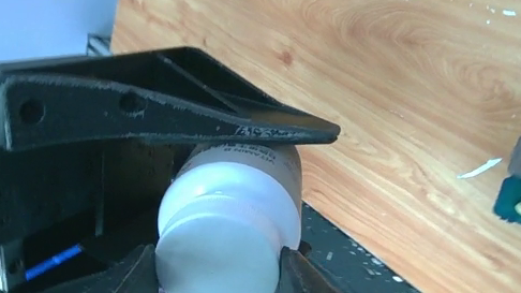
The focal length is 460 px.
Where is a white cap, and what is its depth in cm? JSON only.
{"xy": [217, 248], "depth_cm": 13.1}
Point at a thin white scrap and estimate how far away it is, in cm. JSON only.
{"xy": [489, 165], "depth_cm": 32.7}
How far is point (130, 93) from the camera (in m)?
0.153
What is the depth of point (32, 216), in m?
0.164
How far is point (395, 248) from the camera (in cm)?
39.2
